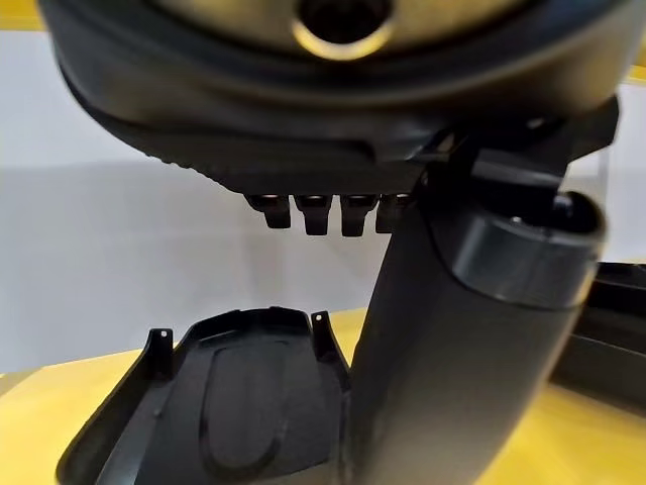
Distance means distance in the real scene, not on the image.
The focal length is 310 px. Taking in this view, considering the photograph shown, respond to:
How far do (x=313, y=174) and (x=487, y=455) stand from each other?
3.28 inches

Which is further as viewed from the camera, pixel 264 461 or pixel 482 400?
pixel 264 461

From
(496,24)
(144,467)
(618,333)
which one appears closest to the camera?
(496,24)

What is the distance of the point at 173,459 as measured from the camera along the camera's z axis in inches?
4.84

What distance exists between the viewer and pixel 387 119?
55 millimetres

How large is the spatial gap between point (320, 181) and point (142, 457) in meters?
0.133

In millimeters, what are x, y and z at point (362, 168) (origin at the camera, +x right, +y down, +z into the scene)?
(6, -20, 69)

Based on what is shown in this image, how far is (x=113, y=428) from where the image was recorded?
129mm

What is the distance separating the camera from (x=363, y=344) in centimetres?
8.6

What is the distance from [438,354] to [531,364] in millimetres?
19

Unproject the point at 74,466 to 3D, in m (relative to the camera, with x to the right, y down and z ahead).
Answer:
(-0.095, 0.076, 0.108)

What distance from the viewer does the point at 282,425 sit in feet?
0.445

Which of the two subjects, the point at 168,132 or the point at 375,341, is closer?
the point at 168,132

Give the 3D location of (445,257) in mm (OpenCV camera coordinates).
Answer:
(22, 1, 62)

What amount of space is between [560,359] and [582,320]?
0.041 meters

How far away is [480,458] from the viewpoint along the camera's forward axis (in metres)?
0.078

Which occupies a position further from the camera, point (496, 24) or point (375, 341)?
point (375, 341)

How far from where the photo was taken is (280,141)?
0.062m

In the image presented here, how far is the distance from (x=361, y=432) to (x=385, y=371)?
0.070 feet

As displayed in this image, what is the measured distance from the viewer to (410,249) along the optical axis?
68 mm

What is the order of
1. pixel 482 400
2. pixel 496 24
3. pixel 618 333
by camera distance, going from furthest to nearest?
pixel 618 333 → pixel 482 400 → pixel 496 24

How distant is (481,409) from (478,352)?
15mm

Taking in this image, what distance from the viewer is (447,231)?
0.200 feet
